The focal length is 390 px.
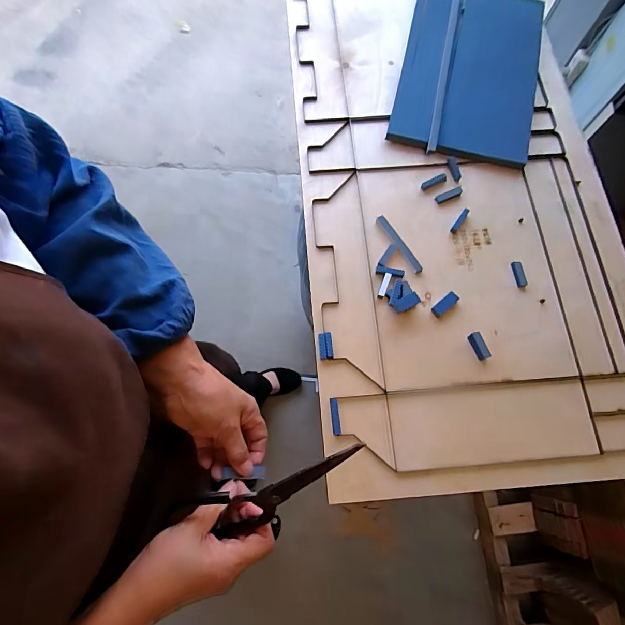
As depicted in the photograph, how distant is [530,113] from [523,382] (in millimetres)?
460

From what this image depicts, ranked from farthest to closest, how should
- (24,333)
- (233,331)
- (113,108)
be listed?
(113,108) > (233,331) > (24,333)

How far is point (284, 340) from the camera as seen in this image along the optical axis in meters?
1.43

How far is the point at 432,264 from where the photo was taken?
57.1 cm

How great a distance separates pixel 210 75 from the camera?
1939 mm

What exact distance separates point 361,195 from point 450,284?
19.4cm

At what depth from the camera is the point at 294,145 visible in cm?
171.3

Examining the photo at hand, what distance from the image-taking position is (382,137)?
0.64 meters

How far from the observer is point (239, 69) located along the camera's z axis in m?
1.94

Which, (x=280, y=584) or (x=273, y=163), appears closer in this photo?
(x=280, y=584)

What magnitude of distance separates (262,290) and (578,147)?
1.10 meters

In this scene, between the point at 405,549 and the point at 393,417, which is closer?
the point at 393,417

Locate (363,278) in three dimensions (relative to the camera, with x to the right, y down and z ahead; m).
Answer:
(0.075, -0.050, 0.563)

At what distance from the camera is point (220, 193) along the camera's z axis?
1634 millimetres

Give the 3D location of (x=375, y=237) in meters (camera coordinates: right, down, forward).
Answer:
(0.096, -0.114, 0.585)

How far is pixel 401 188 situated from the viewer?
0.61 m

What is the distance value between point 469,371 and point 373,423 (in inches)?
5.95

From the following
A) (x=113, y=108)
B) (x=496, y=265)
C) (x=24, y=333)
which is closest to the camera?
(x=24, y=333)

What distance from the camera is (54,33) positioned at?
2055mm

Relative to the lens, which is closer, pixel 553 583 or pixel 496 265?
pixel 496 265

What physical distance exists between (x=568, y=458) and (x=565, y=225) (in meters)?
0.33

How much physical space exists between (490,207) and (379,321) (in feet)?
0.86

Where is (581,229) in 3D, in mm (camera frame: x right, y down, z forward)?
(418, -128, 601)
